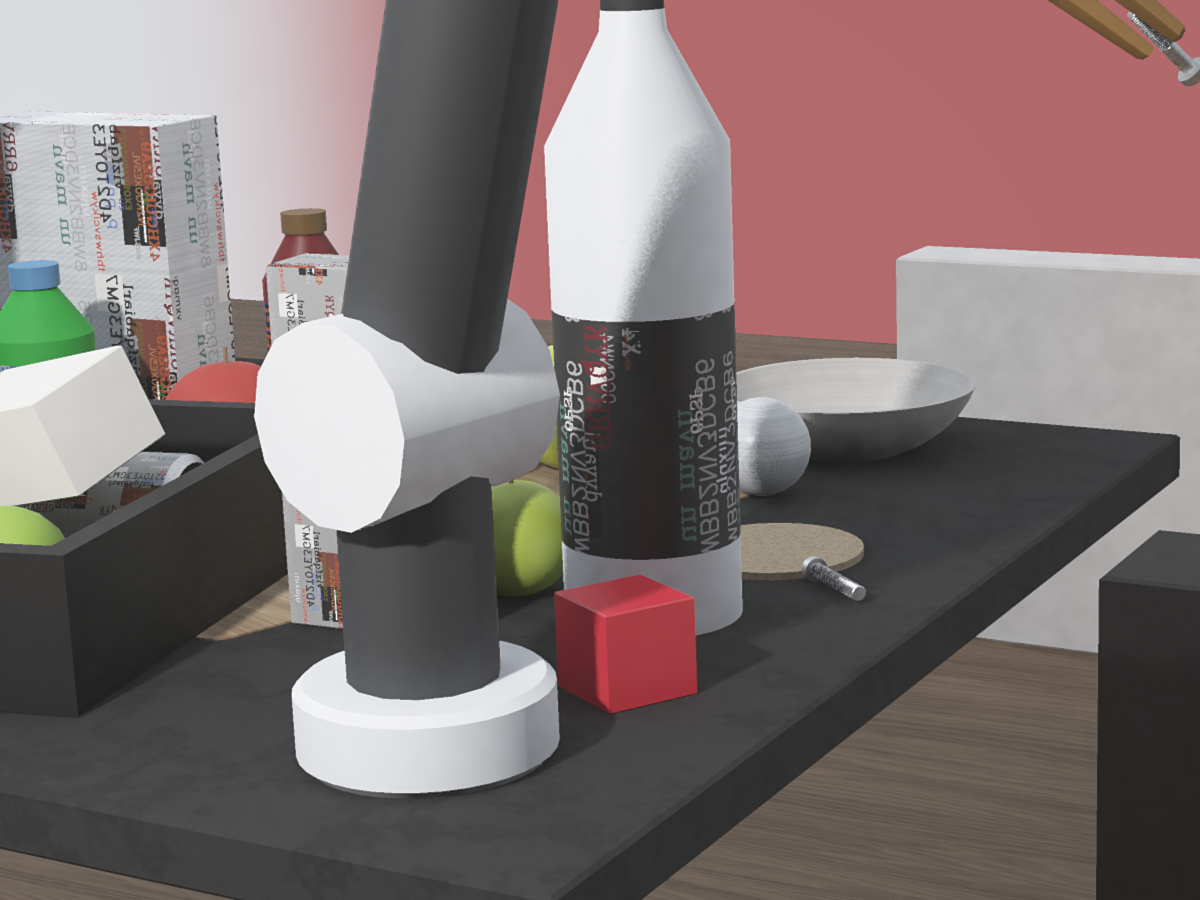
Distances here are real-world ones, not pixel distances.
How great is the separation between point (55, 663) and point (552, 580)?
0.27 meters

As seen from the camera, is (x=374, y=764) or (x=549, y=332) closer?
(x=374, y=764)

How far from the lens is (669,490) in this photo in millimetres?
1167

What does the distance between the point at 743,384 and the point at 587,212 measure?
17.59 inches

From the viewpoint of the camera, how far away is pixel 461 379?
0.98 metres

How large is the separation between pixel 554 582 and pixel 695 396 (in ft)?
0.49

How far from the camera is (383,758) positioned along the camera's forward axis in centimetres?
99.0

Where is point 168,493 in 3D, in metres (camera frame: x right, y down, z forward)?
(-0.207, 0.021, 1.188)

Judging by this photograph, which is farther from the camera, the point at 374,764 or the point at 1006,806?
the point at 1006,806

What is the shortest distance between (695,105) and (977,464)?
421mm

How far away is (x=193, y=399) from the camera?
4.761ft

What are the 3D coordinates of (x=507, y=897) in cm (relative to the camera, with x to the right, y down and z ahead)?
(-3.4, 16.4, 90.7)

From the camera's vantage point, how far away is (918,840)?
3107mm

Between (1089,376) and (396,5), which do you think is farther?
(1089,376)

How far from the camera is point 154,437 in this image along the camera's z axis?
1.24 metres

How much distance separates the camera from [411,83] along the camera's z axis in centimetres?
92.8

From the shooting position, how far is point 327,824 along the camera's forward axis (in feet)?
3.19
